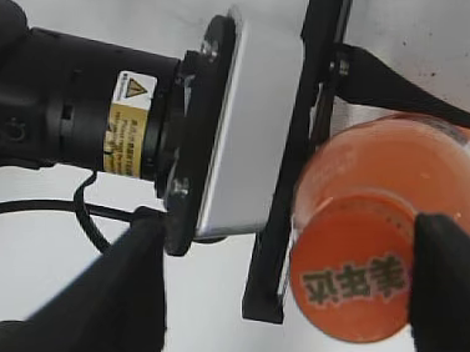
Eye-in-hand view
Please estimate the fingertips' distance from the orange cap. Use millimetres.
15 millimetres
Please estimate the fingertips' distance from the orange bottle.
(a) 54 millimetres
(b) 93 millimetres
(c) 160 millimetres
a
